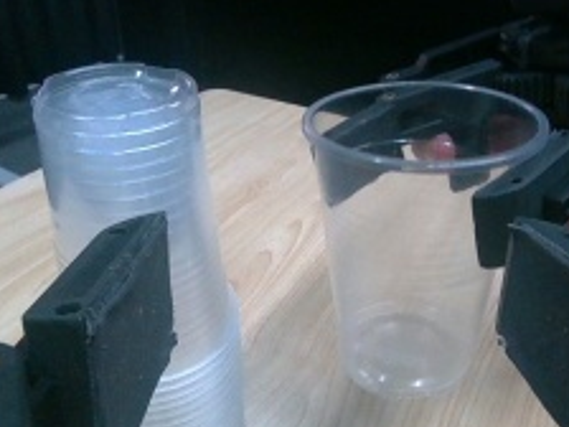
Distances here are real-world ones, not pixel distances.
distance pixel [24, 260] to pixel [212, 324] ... 10.0 in
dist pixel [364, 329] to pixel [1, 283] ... 11.6 in
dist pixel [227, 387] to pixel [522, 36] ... 6.9 in
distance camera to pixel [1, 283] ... 14.8 in
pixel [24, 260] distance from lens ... 15.7 in
